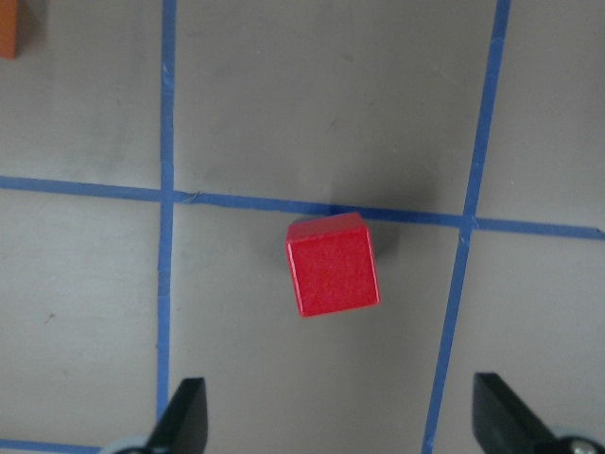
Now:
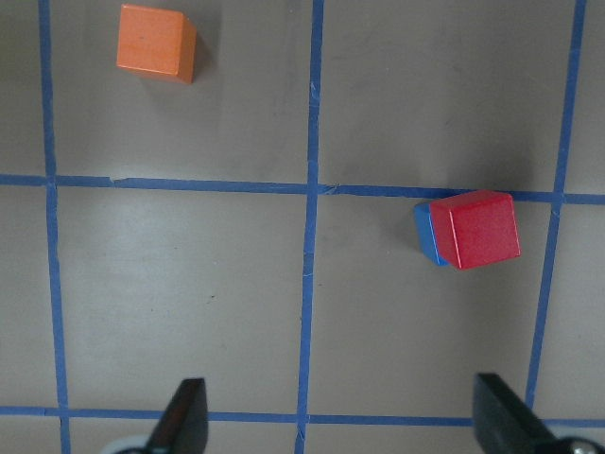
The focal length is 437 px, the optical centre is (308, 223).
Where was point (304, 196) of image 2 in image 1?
[158, 203]
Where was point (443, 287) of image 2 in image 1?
[326, 319]
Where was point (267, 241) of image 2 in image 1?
[113, 255]
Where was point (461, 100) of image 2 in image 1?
[351, 96]
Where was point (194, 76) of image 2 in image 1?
[17, 49]
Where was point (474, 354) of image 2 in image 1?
[361, 397]
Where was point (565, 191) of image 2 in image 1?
[478, 215]
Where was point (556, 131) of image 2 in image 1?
[469, 141]
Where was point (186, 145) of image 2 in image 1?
[12, 134]
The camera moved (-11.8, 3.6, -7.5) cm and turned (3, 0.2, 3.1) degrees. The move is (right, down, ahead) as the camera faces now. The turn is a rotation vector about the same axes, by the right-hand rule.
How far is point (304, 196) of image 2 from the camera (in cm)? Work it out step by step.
Match in image 1: (158, 203)
Lens distortion: small
Corrected for the turn = (158, 203) rotated by (-3, -0.2, -3.1) degrees = (156, 234)
Shift in x = 156 - 304 = -148 px
Pixels from centre = 156 - 308 = -152 px
Depth = (focal length × move right - pixels from centre × move ahead) / shift = (437 × (-11.8) - (-152) × (-7.5)) / (-148) = (-5156.6 - 1140) / (-148) = -6296.6 / (-148) = 42.5 cm
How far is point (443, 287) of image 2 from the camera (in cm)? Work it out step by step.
Match in image 1: (326, 319)
Lens distortion: small
Corrected for the turn = (326, 319) rotated by (-3, -0.2, -3.1) degrees = (331, 342)
Shift in x = 331 - 443 = -112 px
Pixels from centre = 331 - 308 = 23 px
Depth = (focal length × move right - pixels from centre × move ahead) / shift = (437 × (-11.8) - 23 × (-7.5)) / (-112) = (-5156.6 - (-172.5)) / (-112) = -4984.1 / (-112) = 44.5 cm
